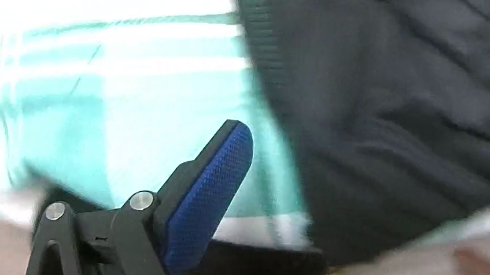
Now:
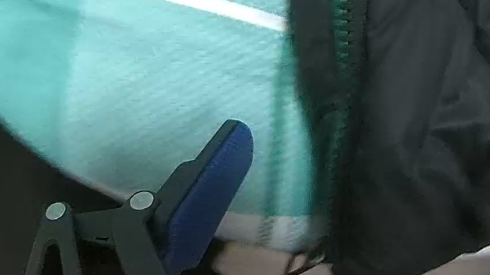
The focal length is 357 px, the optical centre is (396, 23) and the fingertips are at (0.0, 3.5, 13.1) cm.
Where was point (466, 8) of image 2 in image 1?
[384, 1]
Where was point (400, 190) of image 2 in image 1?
[341, 171]
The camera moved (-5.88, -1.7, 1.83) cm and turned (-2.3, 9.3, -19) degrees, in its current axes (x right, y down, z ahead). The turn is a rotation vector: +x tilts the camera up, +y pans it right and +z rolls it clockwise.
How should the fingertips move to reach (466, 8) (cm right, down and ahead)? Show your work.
Same point in image 1: (384, 1)
Lens distortion: small
Corrected for the turn = (384, 1) rotated by (2.3, -9.3, 19) degrees = (337, -26)
Parallax in x = 337 − 466 = -129 px
Pixels from centre = 337 − 396 = -59 px
Depth = (focal length × move right − pixels from centre × move ahead) ÷ parallax = (357 × (-5.88) − (-59) × 1.83) ÷ (-129) = (-2099.16 − (-107.97)) ÷ (-129) = -1991.19 ÷ (-129) = 15.4 cm
Right of the camera = (x − centre x) × depth ÷ focal length = (466 − 396) × 15.4 ÷ 357 = 3.0 cm
Down from the camera = (y − centre y) × depth ÷ focal length = (8 − 23) × 15.4 ÷ 357 = -0.6 cm
Offset = (right, down, depth) − fingertips = (3.0, -0.6, 15.4) − (0.0, 3.5, 13.1) = (3.0, -4.1, 2.3) cm
Would the fingertips close on that exact spot? no
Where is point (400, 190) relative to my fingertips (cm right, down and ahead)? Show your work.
Same point in image 1: (341, 171)
Lens distortion: large, but it has little effect on this depth
Corrected for the turn = (341, 171) rotated by (2.3, -9.3, 19) degrees = (237, 125)
Parallax in x = 237 − 400 = -163 px
Pixels from centre = 237 − 396 = -159 px
Depth = (focal length × move right − pixels from centre × move ahead) ÷ parallax = (357 × (-5.88) − (-159) × 1.83) ÷ (-163) = (-2099.16 − (-290.97)) ÷ (-163) = -1808.19 ÷ (-163) = 11.1 cm
Right of the camera ≈ 0.1 cm
Down from the camera ≈ 5.6 cm
Offset = (right, down, depth) − fingertips = (0.1, 5.6, 11.1) − (0.0, 3.5, 13.1) = (0.1, 2.1, -2.0) cm
Would the fingertips close on that exact spot? maybe
